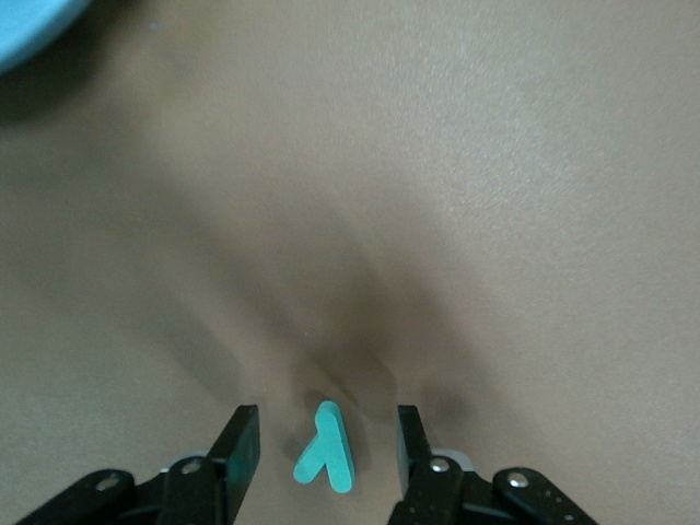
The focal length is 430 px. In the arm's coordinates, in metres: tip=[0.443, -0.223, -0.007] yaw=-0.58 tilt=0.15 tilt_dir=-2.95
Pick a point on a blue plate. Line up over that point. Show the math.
Blue plate: pixel (30, 22)
Where the gripper would land: (326, 427)
Offset right in the image ≈ -0.082 m
Offset up in the image ≈ 0.141 m
Image right, in the arm's axes = (cos(yaw), sin(yaw)) = (cos(-0.58), sin(-0.58)) = (0.836, -0.548)
Image up, in the arm's axes = (-sin(yaw), cos(yaw)) = (0.548, 0.836)
Move = offset right × image right + offset up × image up = -0.082 × (0.836, -0.548) + 0.141 × (0.548, 0.836) = (0.009, 0.163) m
Goal = tip + move = (0.443, -0.223) + (0.009, 0.163) = (0.452, -0.060) m
Length of the move = √(0.009² + 0.163²) = 0.163 m
Lined up before moving (within 0.02 m)? 0.163 ≥ 0.02, so no
